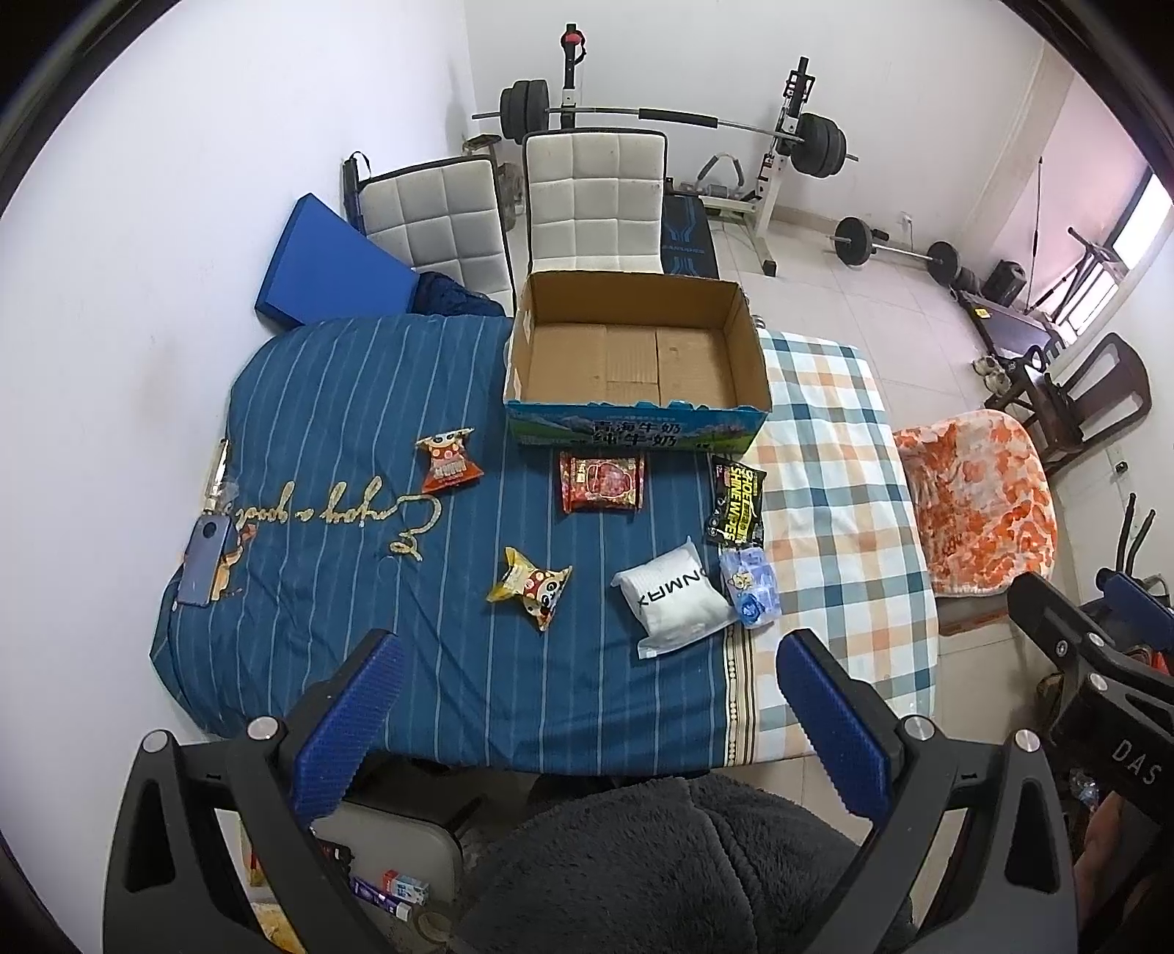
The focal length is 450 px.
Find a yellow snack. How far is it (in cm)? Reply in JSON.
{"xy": [530, 585], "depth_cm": 50.1}
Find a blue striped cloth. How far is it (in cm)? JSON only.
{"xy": [331, 456], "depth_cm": 59.7}
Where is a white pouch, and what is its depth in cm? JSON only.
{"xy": [676, 595], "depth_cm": 48.9}
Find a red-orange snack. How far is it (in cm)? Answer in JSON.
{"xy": [448, 461], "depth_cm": 57.7}
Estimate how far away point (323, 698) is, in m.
0.079
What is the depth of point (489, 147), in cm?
155.9
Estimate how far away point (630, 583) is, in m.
0.507
